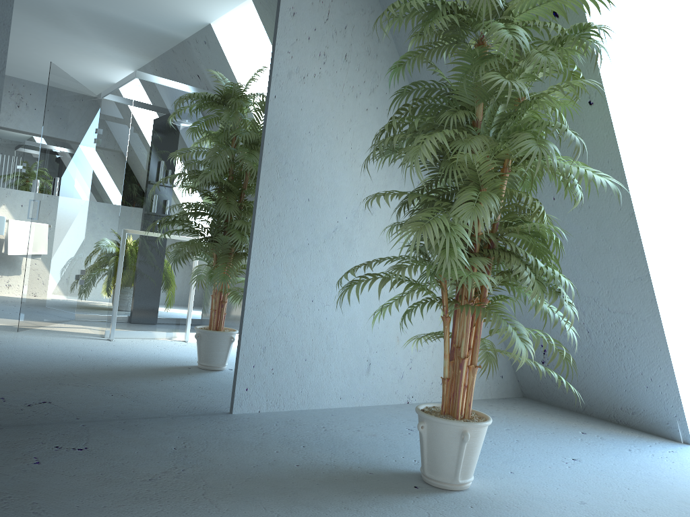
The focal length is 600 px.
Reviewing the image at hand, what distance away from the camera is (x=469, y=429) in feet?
6.94

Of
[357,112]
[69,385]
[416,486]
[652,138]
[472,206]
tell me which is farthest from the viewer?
[357,112]

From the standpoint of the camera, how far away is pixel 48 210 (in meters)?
2.35

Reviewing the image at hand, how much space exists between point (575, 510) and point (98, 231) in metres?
2.11

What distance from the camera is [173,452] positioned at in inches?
87.6

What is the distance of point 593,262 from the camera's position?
3118 millimetres

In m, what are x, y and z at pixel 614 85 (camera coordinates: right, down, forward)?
(1.18, -0.76, 2.63)

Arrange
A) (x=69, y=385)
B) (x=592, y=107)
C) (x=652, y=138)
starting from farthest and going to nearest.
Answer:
(x=652, y=138), (x=592, y=107), (x=69, y=385)

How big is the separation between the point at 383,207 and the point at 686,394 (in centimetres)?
192

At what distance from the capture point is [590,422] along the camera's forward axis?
11.8ft

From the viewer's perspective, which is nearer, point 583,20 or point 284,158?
point 583,20

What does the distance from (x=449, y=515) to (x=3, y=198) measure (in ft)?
6.45

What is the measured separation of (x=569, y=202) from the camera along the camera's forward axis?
303cm

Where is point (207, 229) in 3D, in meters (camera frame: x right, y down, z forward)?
(-0.63, -0.13, 2.74)

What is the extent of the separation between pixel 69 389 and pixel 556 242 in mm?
2010

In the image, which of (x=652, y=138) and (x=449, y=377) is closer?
(x=449, y=377)

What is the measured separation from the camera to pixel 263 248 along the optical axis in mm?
2903

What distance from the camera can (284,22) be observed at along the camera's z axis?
2903 mm

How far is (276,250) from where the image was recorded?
2945 millimetres

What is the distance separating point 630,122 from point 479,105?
36.8 inches

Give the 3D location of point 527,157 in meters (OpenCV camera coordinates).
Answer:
(0.73, -0.40, 2.39)

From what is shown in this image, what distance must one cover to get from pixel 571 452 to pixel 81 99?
268 centimetres

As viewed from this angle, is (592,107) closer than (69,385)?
No
